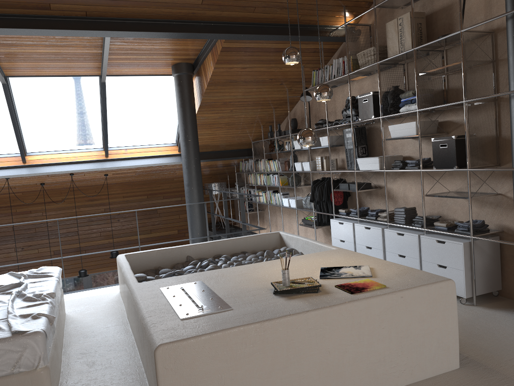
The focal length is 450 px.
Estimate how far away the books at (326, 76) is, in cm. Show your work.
Edge pixels: (325, 66), (326, 82)
Real size ≈ 21.7 cm
Size in the image = √((326 − 325)² + (82 − 66)²) = 16 px
Depth = focal length × real size ÷ size in the image = 450 × 21.7 ÷ 16 = 610.3 cm
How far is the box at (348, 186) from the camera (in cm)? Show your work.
Edge pixels: (339, 186), (355, 187)
Real size ≈ 21.6 cm
Size in the image = √((355 − 339)² + (187 − 186)²) = 16 px
Depth = focal length × real size ÷ size in the image = 450 × 21.6 ÷ 16 = 607.5 cm
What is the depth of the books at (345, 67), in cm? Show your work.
Edge pixels: (345, 56), (345, 74)
Real size ≈ 22.7 cm
Size in the image = 74 − 56 = 18 px
Depth = focal length × real size ÷ size in the image = 450 × 22.7 ÷ 18 = 567.5 cm
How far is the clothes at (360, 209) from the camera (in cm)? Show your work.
Edge pixels: (350, 210), (369, 209)
Real size ≈ 24.7 cm
Size in the image = √((369 − 350)² + (210 − 209)²) = 19 px
Depth = focal length × real size ÷ size in the image = 450 × 24.7 ÷ 19 = 585.0 cm
